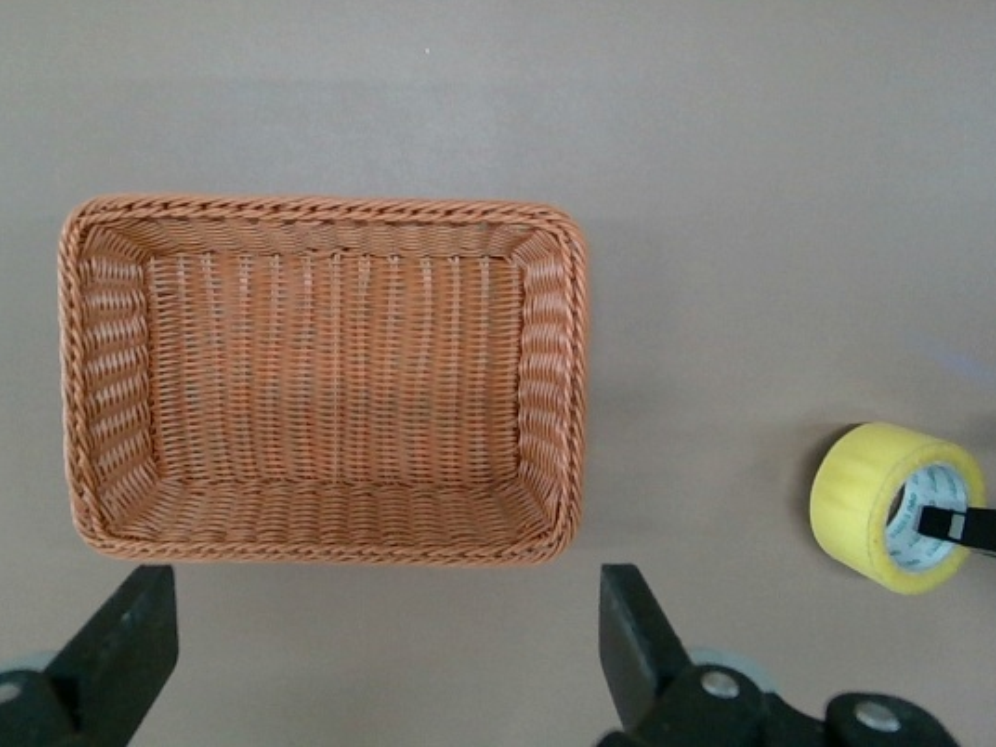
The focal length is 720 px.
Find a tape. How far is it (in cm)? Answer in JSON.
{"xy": [885, 469], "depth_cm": 48.3}
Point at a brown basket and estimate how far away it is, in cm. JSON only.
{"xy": [307, 380], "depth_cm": 52.7}
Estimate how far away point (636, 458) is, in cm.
54.1
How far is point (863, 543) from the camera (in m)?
0.487
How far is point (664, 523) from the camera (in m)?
0.546
